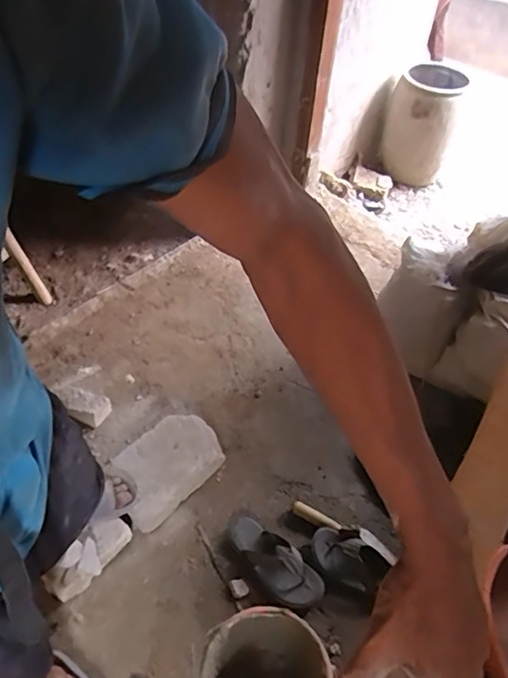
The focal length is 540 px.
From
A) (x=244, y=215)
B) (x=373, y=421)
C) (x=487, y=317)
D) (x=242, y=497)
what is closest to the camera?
(x=244, y=215)

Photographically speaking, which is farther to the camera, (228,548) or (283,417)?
(283,417)

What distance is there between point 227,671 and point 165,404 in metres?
0.78

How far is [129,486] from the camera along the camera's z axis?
4.502 feet

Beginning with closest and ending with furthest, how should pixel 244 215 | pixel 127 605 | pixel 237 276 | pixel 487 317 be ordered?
pixel 244 215 → pixel 127 605 → pixel 487 317 → pixel 237 276

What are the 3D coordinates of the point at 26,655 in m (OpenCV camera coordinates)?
(-0.238, 0.331, 0.560)

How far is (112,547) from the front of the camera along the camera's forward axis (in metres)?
1.27

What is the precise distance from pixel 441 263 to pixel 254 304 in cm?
78.0

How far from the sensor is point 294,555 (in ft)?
4.28

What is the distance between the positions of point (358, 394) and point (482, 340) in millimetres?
1432

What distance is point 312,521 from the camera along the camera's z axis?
55.66 inches

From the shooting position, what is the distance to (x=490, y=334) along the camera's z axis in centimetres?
161.3

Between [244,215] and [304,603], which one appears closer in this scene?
[244,215]

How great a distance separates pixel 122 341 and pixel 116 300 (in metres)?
0.27

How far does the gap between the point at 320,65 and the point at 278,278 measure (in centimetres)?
223.2

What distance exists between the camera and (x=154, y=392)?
5.647ft

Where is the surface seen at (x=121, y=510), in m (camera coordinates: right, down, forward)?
(-0.327, 0.423, 1.322)

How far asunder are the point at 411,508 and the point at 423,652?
0.10m

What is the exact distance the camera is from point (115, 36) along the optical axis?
0.667 ft

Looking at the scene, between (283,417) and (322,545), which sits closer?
(322,545)

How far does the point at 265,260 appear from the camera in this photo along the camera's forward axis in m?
0.34

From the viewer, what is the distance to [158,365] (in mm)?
1832

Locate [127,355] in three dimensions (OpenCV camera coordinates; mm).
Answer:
(-431, 58, 1823)
